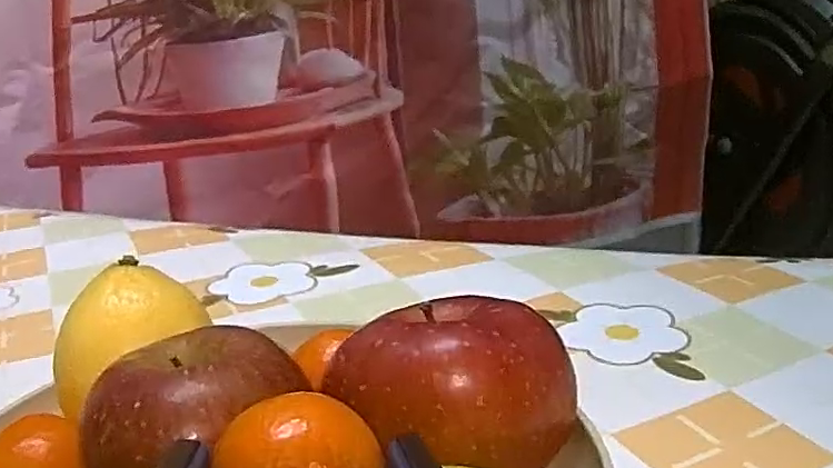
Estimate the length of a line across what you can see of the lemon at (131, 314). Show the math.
True size ≈ 4.8 cm
Edges: (54, 371), (176, 282)
Apparent size = √((176 − 54)² + (371 − 282)²) = 151 px
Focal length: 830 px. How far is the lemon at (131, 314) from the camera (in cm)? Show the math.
Distance from the camera = focal length × true size ÷ apparent size = 830 × 4.8 ÷ 151 = 26.4 cm
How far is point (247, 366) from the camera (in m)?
0.200
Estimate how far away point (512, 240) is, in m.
1.122
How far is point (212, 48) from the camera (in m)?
0.937
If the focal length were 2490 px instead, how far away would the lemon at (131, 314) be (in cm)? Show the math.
Distance from the camera = focal length × true size ÷ apparent size = 2490 × 4.8 ÷ 151 = 79.2 cm
